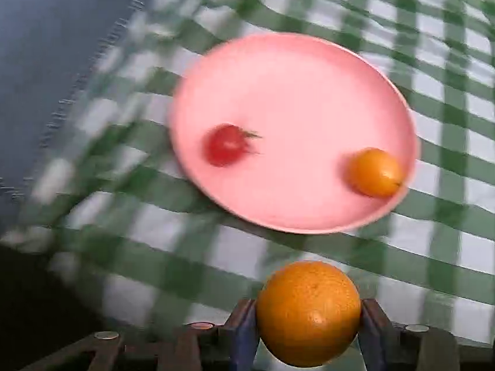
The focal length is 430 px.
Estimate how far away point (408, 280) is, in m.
0.320
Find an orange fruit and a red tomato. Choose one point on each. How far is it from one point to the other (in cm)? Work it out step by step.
Orange fruit: pixel (307, 304), depth ≈ 13.1 cm
Red tomato: pixel (226, 143), depth ≈ 31.4 cm
Difference in the image plane ≈ 9.6 cm
Depth difference = 31.4 - 13.1 = 18.3 cm
Total distance = √(difference in the image plane² + depth difference²) = √(9.6² + 18.3²) = 20.7 cm
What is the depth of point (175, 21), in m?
0.369
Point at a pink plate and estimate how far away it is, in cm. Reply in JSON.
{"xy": [317, 104], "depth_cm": 37.5}
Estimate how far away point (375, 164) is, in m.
0.324
